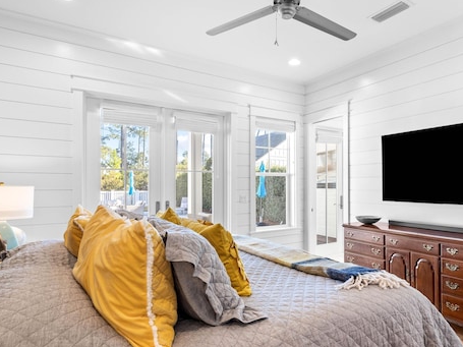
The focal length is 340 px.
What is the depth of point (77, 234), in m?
1.663
